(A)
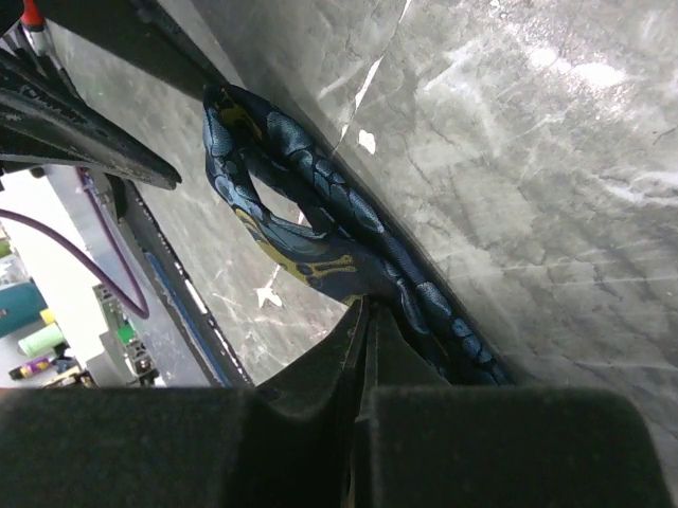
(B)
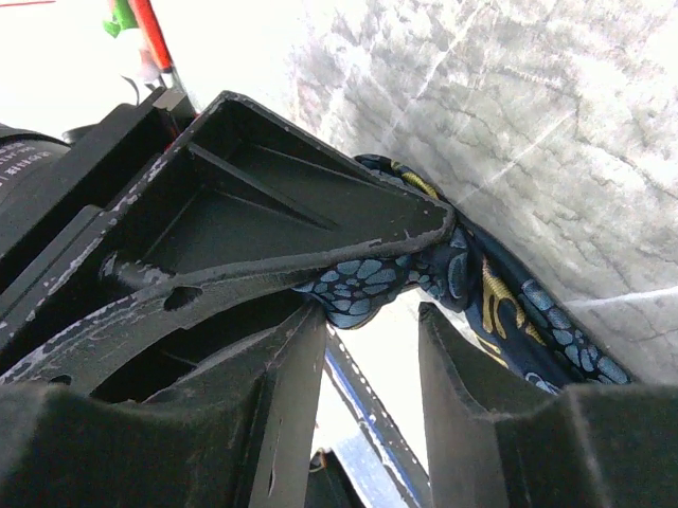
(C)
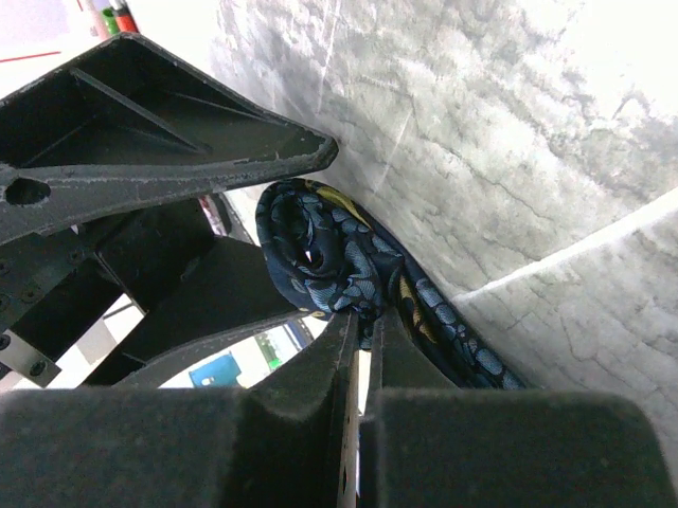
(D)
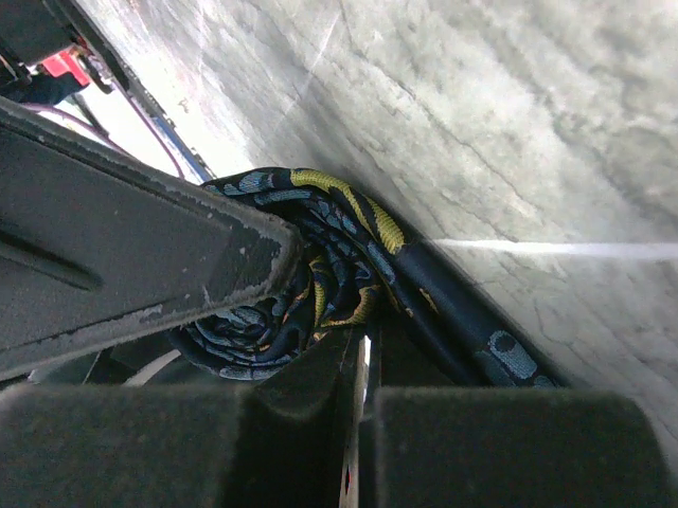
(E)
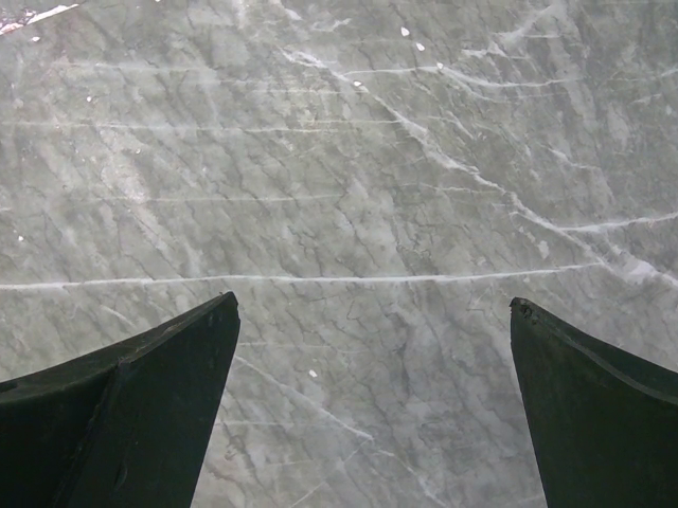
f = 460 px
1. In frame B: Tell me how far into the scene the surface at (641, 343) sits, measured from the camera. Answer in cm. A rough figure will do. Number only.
10
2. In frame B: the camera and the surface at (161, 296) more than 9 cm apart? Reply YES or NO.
YES
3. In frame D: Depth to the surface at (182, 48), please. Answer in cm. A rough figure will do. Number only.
18
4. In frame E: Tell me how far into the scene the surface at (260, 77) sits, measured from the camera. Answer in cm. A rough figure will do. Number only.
23
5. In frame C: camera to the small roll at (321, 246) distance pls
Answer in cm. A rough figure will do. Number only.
15
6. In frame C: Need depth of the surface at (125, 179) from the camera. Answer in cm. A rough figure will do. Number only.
13
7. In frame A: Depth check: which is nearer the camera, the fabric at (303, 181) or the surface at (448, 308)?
surface at (448, 308)
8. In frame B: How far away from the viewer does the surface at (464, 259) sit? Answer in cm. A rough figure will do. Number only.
14
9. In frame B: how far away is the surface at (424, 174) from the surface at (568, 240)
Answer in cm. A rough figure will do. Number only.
6
